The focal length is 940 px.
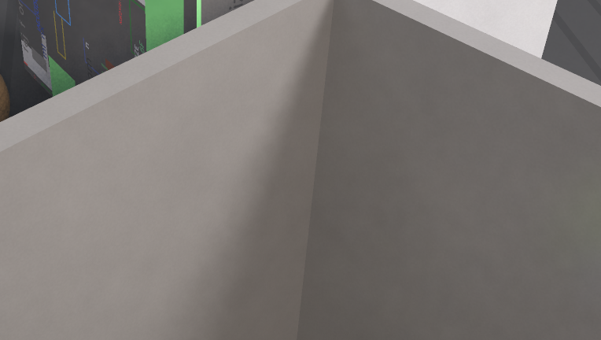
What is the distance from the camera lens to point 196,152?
290 mm

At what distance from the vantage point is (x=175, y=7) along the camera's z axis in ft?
1.451

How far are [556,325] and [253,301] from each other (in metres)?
0.118

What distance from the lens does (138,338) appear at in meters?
0.314

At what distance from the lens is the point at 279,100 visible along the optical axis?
0.313 m

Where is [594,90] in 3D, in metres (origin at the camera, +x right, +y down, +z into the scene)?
(0.083, -0.022, 0.267)

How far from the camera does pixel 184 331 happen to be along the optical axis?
336 millimetres

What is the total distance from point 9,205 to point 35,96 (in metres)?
0.398

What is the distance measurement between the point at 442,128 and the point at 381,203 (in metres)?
0.047

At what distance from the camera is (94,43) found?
1.748ft

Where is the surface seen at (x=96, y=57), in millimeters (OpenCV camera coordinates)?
(-117, -64, 537)

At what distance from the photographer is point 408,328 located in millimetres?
360

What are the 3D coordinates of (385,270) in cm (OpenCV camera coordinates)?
(3.2, 3.8, 35.4)

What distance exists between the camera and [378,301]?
0.365m

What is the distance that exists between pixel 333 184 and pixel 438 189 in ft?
0.162

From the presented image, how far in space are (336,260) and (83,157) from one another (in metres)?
0.146

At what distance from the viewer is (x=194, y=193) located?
29.9cm
